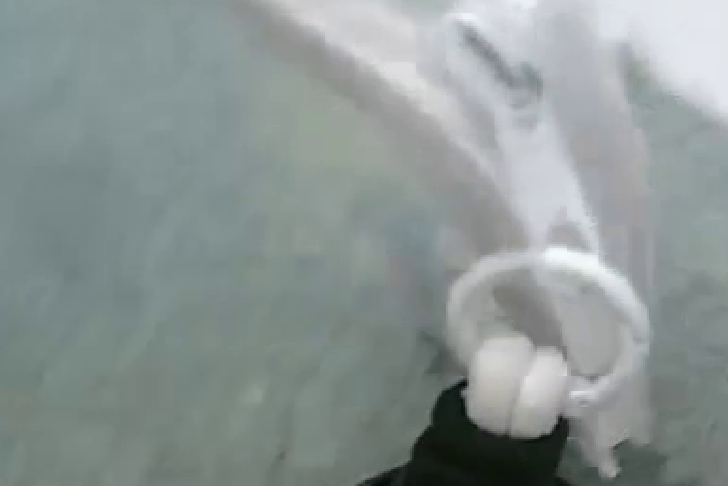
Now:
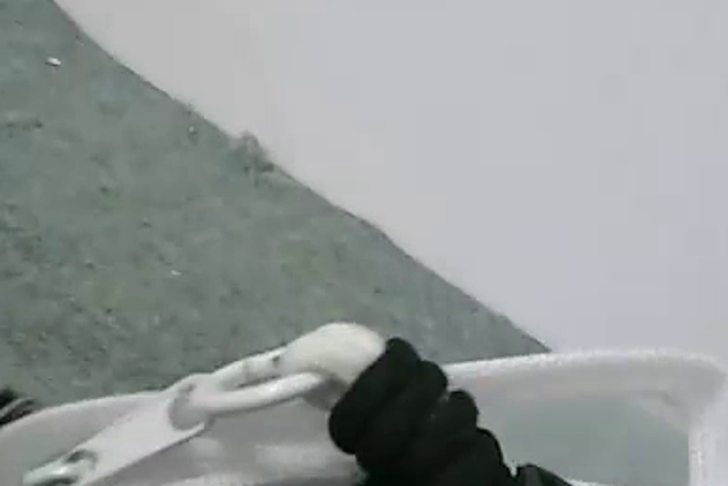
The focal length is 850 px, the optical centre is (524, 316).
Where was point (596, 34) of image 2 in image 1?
out of view
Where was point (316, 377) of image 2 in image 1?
moved
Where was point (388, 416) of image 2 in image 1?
moved
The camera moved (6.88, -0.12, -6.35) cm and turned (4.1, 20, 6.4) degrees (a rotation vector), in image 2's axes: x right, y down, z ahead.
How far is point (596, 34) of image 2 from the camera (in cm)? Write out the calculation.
Match in image 1: out of view, so can't triangulate
Depth by eye ~ 42.5 cm
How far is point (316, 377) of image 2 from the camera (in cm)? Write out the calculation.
Match in image 1: it moved, so can't triangulate
Depth by eye ~ 13.2 cm
